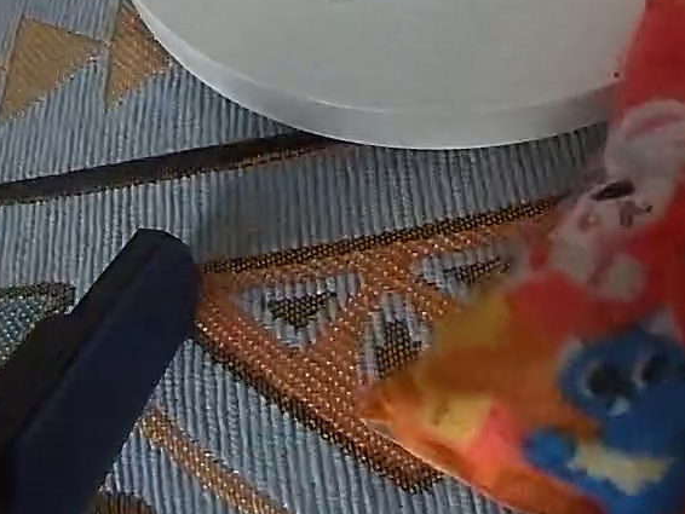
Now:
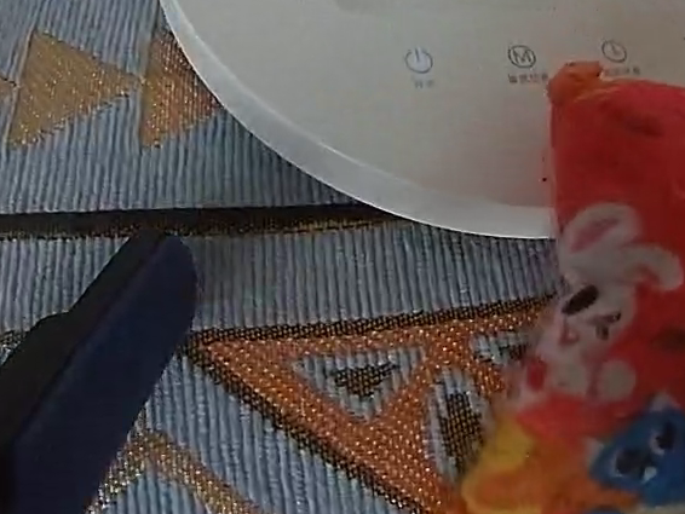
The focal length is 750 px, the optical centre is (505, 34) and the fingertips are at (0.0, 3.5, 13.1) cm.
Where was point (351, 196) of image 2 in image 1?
[290, 126]
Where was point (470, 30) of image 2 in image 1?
out of view
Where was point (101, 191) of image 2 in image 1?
[71, 153]
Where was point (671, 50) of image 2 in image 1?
out of view
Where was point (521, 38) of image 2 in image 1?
out of view
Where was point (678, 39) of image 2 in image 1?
out of view
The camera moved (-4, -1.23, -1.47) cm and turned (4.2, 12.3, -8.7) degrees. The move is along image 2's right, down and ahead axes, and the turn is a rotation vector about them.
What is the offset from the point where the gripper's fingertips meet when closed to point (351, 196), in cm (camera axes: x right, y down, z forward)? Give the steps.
Match in image 1: (290, 126)
Lens distortion: small
Corrected for the turn = (290, 126) rotated by (-4.2, -12.3, 8.7) degrees = (81, 143)
Disparity in x = 81 - 351 = -270 px
Pixels from centre = 81 - 505 = -424 px
Depth = (focal length · move right - pixels from centre · move ahead) / disparity = (750 · (-4) - (-424) · (-1.47)) / (-270) = (-3000 - 623.28) / (-270) = -3623.28 / (-270) = 13.4 cm
Right of the camera = (x - centre x) · depth / focal length = (351 - 505) · 13.4 / 750 = -2.8 cm
Down from the camera = (y - centre y) · depth / focal length = (196 - 34) · 13.4 / 750 = 2.9 cm
Offset = (right, down, depth) - fingertips = (-2.8, 2.9, 13.4) - (0.0, 3.5, 13.1) = (-2.8, -0.6, 0.3) cm
Between the fingers? maybe
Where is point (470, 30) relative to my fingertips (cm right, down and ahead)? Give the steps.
Match in image 1: out of view, so can't triangulate
Estimated depth ≈ 14.9 cm
Right of the camera = (x - centre x) · depth / focal length = (470 - 505) · 14.9 / 750 = -0.7 cm
Down from the camera = (y - centre y) · depth / focal length = (30 - 34) · 14.9 / 750 = -0.1 cm
Offset = (right, down, depth) - fingertips = (-0.7, -0.1, 14.9) - (0.0, 3.5, 13.1) = (-0.7, -3.6, 1.8) cm
Between the fingers? no
